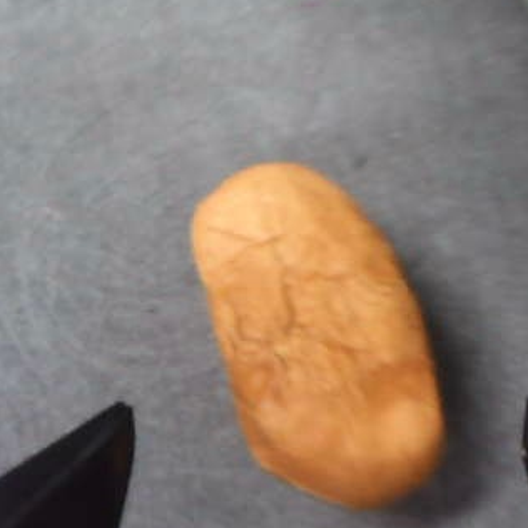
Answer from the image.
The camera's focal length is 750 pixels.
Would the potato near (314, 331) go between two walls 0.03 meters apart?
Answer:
no
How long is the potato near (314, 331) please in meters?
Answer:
0.089
